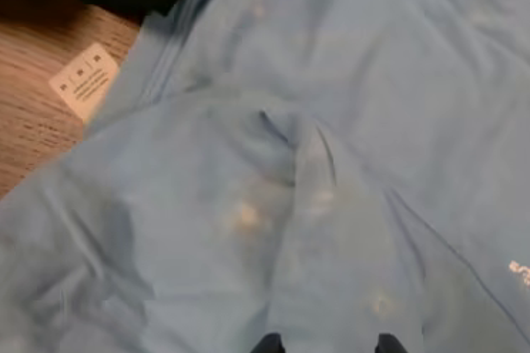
<question>0.5 inches of clearance, enough for the small white label near (81, 83)? (Y/N)</question>
<answer>N.</answer>
